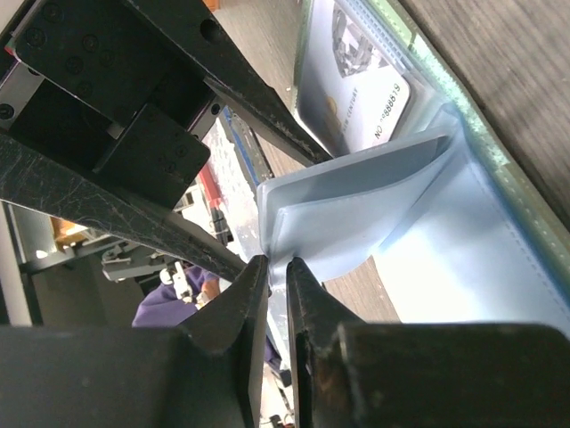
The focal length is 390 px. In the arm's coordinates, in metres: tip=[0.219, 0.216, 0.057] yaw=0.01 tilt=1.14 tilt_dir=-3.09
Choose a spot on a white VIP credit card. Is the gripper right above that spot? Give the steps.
White VIP credit card: pixel (355, 94)
Going straight down, the gripper lands at: (276, 265)
Gap right in the picture ≈ -0.026 m, after correcting for the viewing angle (in raw pixels, the point is right of the landing spot)
Gap up in the picture ≈ 0.048 m
Picture right, in the arm's axes = (cos(yaw), sin(yaw)) = (cos(0.01), sin(0.01)) = (1.000, 0.010)
Picture up, in the arm's axes = (-sin(yaw), cos(yaw)) = (-0.010, 1.000)
Move = gap right × picture right + gap up × picture up = -0.026 × (1.000, 0.010) + 0.048 × (-0.010, 1.000) = (-0.026, 0.048) m
New position = tip + move = (0.219, 0.216) + (-0.026, 0.048) = (0.193, 0.264) m
Distance to move = √((-0.026)² + 0.048²) = 0.055 m
Lined up (within 0.02 m)? 0.055 ≥ 0.02, so no
